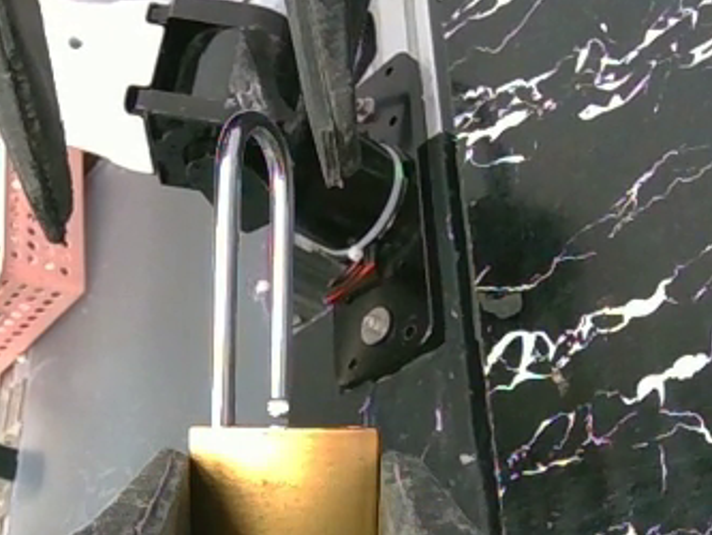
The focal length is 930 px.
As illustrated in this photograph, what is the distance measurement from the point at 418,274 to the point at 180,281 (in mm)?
261

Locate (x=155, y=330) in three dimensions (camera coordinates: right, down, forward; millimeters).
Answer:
(-147, 47, 675)

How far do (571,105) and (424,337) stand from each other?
0.413 ft

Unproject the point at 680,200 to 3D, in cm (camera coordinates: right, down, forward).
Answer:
(12.6, -2.5, 36.7)

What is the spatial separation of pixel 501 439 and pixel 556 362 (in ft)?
0.130

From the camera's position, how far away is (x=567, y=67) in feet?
1.471

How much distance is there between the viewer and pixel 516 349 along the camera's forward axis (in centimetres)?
40.1

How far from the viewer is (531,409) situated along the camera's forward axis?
0.380 meters

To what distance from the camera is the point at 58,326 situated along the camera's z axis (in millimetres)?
829

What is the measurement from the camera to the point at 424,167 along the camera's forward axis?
496 mm

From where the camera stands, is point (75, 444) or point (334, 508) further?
point (75, 444)

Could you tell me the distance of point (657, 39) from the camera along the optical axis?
1.350ft

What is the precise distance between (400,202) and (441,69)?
0.085 meters

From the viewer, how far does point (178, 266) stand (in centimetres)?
68.5

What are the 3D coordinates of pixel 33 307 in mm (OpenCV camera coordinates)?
(-283, 35, 806)

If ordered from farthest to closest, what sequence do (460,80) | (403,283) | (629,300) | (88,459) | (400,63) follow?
(88,459)
(400,63)
(460,80)
(403,283)
(629,300)

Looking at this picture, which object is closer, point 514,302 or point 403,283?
point 514,302

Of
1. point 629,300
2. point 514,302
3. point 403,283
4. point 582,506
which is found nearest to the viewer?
point 582,506

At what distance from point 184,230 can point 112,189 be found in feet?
0.589

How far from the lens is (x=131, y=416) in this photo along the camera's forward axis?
652 millimetres

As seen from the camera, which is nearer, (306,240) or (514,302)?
(514,302)

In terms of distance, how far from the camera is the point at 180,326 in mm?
646

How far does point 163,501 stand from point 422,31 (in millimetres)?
472
